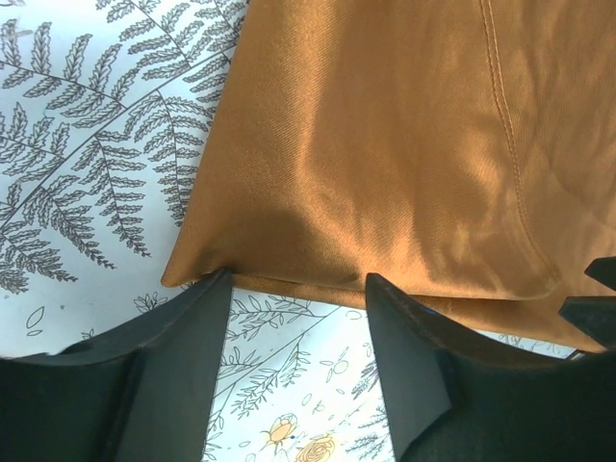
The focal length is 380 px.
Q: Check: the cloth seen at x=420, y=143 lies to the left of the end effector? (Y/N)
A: N.
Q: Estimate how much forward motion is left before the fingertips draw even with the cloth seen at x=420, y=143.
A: About 2.3 in.
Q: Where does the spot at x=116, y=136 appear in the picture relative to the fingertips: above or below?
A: Above.
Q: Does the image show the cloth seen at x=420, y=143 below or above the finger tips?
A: Above.
